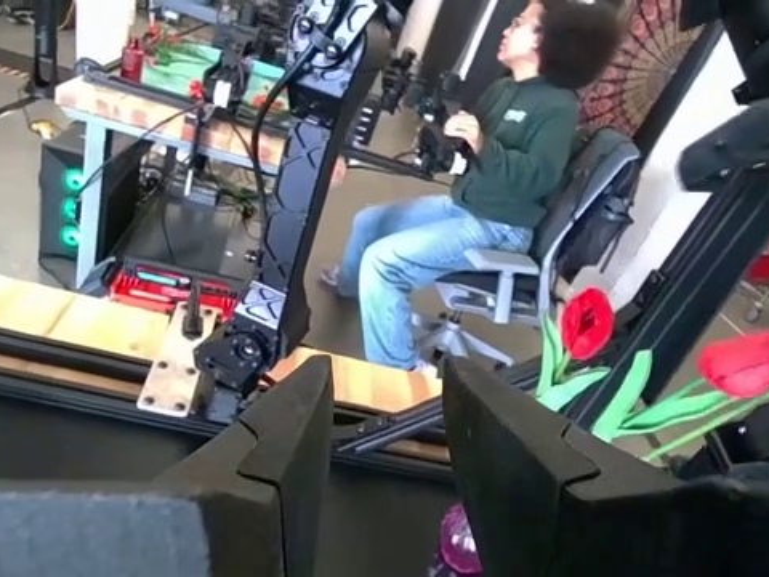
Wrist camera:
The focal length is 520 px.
If the purple vase were removed, would the number of items to the left of the gripper, from the camera's view, go down?
Answer: no
Sideways bump of the purple vase with the gripper: leading edge is left or right, camera view?
Answer: right
